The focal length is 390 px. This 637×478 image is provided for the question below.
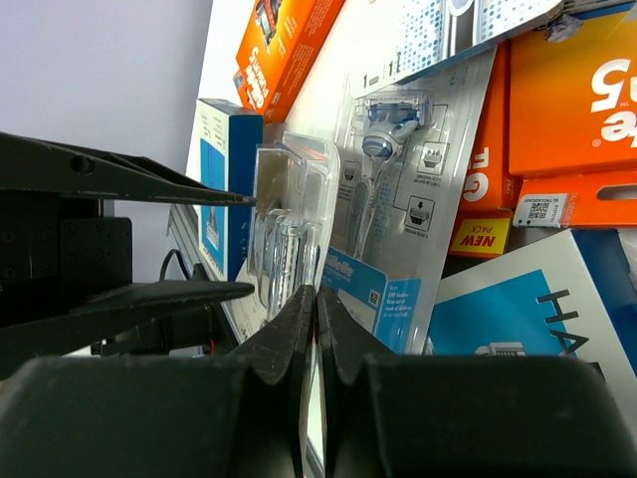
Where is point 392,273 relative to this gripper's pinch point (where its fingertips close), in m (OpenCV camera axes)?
(0.043, 0.000, 0.058)

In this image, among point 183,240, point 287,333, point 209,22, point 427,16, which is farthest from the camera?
point 183,240

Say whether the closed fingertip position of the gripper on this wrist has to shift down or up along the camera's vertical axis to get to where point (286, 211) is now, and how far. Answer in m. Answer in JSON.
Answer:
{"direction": "up", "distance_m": 0.032}

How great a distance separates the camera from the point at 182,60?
0.616 m

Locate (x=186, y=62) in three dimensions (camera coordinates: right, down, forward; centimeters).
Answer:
(-20.7, -27.9, 62.0)

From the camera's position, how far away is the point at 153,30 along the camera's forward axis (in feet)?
1.888

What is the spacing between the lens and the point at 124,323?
179 mm

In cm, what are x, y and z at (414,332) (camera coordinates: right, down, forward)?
(5.0, 4.8, 19.8)

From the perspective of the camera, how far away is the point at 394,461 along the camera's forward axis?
0.028m

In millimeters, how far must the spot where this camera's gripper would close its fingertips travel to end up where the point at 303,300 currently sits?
27

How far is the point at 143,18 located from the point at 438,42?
55.7 cm

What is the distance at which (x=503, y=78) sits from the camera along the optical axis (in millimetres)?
170

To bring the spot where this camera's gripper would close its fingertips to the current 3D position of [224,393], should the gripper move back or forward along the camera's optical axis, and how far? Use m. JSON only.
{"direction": "back", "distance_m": 0.111}

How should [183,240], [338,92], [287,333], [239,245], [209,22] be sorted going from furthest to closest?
[183,240] → [209,22] → [239,245] → [338,92] → [287,333]

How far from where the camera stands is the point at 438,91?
7.59 inches

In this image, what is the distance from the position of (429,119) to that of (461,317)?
0.097m

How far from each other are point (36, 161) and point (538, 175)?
204 mm

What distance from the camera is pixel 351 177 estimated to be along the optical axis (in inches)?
9.62

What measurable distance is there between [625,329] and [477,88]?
0.113 m

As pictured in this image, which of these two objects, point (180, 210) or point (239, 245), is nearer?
point (239, 245)

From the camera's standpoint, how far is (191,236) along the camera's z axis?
0.653 m

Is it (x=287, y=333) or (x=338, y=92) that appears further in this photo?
(x=338, y=92)

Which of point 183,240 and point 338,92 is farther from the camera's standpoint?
point 183,240

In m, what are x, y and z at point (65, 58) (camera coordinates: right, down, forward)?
(-0.353, -0.252, 0.545)

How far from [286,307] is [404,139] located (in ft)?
0.412

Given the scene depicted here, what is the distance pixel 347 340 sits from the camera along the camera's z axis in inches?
3.49

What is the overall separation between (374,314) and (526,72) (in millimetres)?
126
